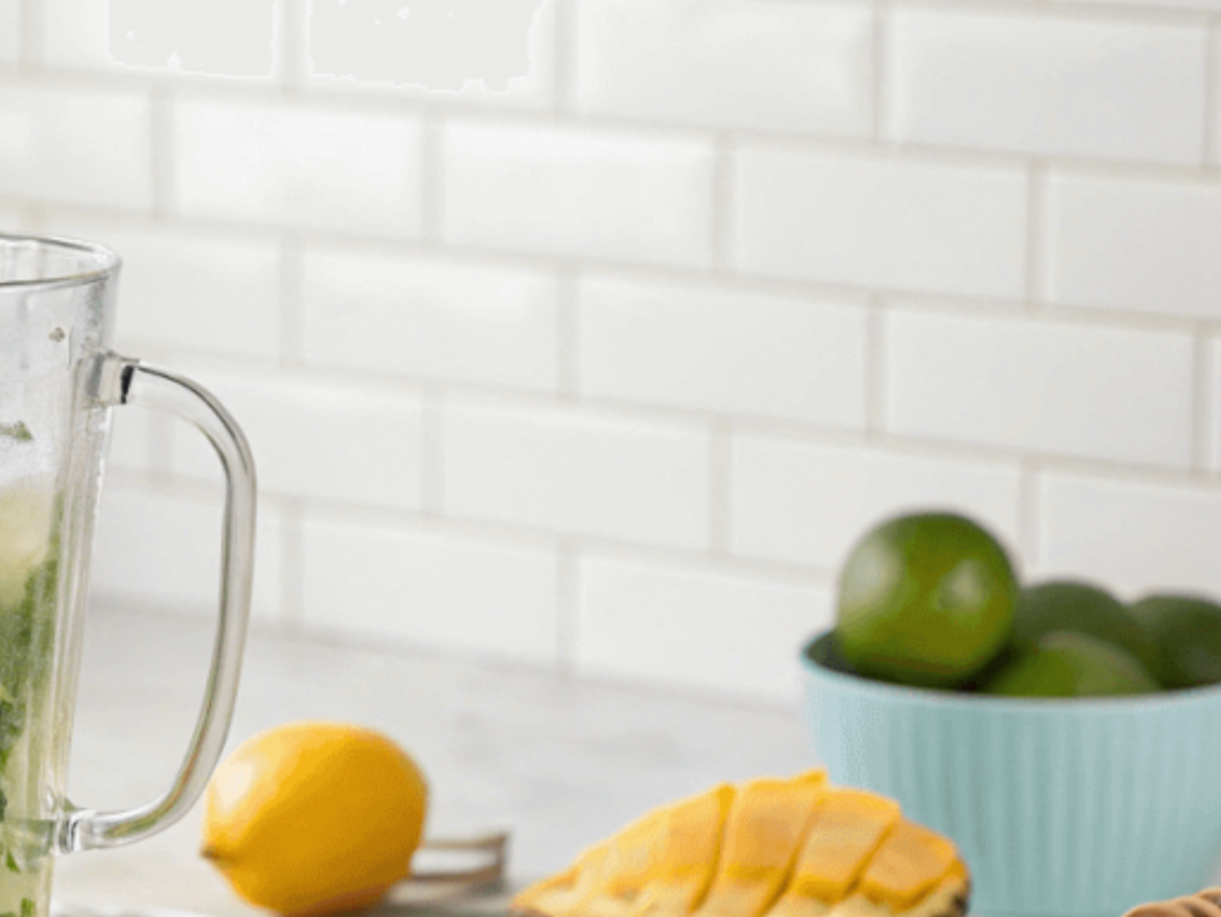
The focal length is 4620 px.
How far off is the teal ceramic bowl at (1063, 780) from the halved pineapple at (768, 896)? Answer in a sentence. Going straight from the halved pineapple at (768, 896) to the teal ceramic bowl at (1063, 780) covers 0.18 m.
